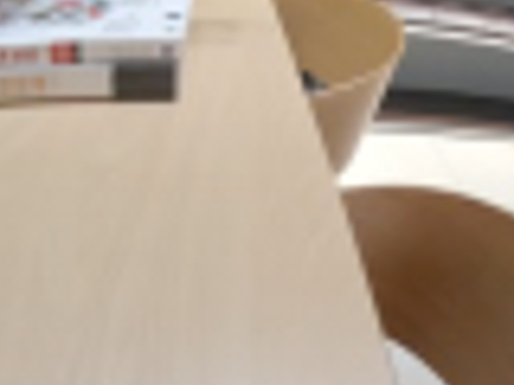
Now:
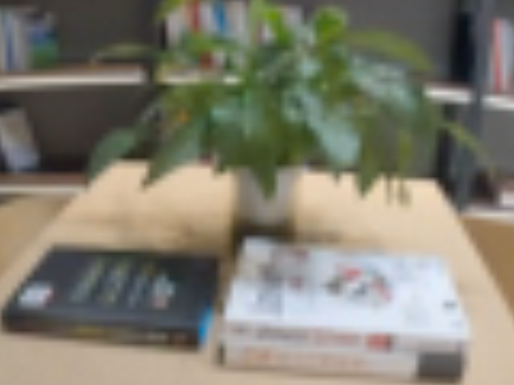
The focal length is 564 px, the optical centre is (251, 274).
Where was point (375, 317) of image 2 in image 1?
[69, 31]
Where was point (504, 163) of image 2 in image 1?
out of view
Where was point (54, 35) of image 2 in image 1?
out of view
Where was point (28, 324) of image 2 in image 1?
out of view
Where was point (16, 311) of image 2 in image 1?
out of view
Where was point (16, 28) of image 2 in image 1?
out of view
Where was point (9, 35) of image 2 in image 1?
out of view
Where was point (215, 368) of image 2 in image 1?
out of view
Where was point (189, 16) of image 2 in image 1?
out of view
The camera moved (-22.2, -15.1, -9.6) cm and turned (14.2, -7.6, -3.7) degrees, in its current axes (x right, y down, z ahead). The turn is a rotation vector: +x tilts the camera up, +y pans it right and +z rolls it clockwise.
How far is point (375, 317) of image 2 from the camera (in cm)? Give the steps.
In image 1: (69, 31)
Lens distortion: too large to triangulate
Depth by eye ≈ 59.7 cm
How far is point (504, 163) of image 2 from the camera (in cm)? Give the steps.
In image 1: out of view, so can't triangulate
Depth by eye ≈ 219.8 cm
